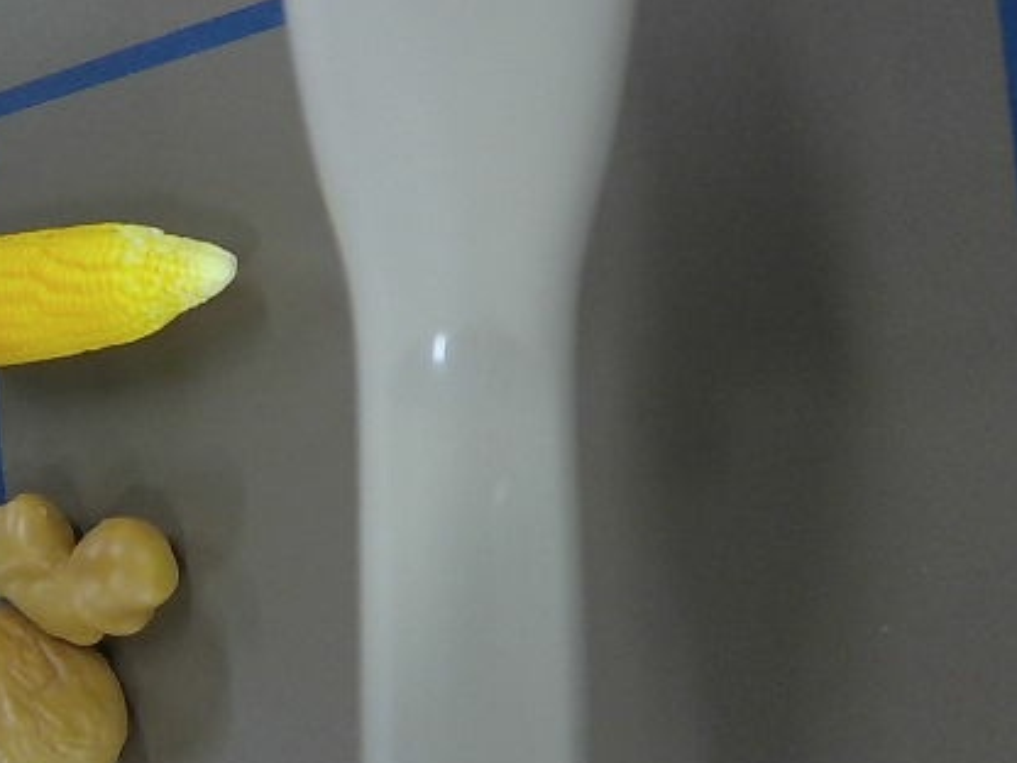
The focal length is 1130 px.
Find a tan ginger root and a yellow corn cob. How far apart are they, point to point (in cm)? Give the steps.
Tan ginger root: pixel (91, 590), depth ≈ 40.9 cm
Yellow corn cob: pixel (84, 287), depth ≈ 38.0 cm
Difference in the image plane ≈ 10.9 cm
Depth difference = 40.9 − 38.0 = 2.9 cm
Distance = √(difference in the image plane² + depth difference²) = √(10.9² + 2.9²) = 11.3 cm
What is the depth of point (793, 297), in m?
0.285
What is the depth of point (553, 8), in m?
0.127
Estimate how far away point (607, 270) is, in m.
0.314
